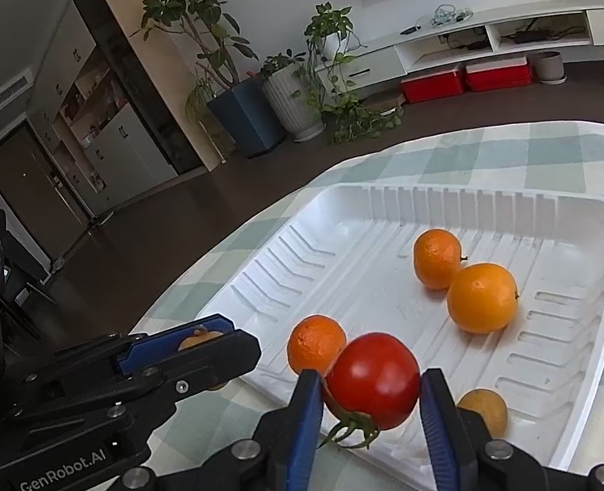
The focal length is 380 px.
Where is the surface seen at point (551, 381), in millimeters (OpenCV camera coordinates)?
(119, 65, 144)

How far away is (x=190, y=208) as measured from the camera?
2618 millimetres

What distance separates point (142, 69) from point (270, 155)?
4.891 ft

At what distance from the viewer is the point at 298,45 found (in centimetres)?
223.4

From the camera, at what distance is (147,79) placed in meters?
2.81

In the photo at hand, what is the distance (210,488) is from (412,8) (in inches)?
90.28

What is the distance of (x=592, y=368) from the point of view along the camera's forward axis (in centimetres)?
11.3

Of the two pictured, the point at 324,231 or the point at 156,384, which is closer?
the point at 156,384

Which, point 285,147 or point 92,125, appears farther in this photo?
point 92,125

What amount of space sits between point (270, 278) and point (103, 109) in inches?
165.89

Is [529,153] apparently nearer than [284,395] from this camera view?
No

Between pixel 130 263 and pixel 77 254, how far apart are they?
2.42 m

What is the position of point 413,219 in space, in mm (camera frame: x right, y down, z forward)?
(91, -22, 301)

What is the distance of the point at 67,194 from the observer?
4662mm

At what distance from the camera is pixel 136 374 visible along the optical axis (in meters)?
0.12

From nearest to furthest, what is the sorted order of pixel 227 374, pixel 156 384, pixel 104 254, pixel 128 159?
pixel 156 384 < pixel 227 374 < pixel 104 254 < pixel 128 159

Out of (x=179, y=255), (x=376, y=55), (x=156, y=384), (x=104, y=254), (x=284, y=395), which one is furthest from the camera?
(x=104, y=254)

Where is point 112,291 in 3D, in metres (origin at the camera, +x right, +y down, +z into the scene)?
(-1.321, 0.274, 2.344)

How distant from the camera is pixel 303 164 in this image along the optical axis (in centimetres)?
208.4

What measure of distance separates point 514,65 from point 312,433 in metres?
2.02

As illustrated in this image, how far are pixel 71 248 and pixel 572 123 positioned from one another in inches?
221.45

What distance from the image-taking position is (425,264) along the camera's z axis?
22.1cm

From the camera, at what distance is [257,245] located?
41.2 centimetres
